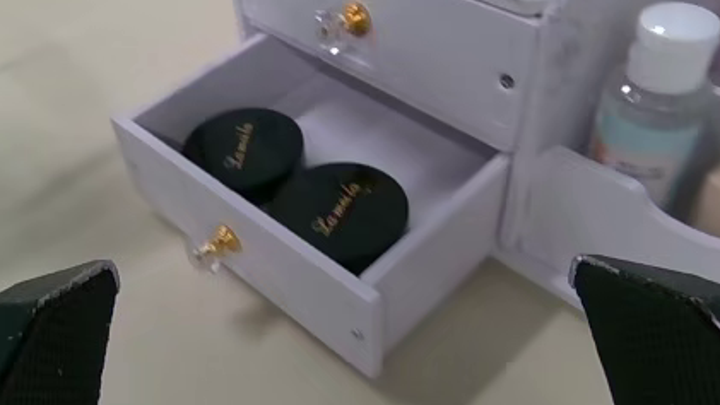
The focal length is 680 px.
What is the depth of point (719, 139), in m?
0.22
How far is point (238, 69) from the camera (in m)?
0.32
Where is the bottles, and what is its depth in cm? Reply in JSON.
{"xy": [654, 86], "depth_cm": 21.2}
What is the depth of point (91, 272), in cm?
9.0
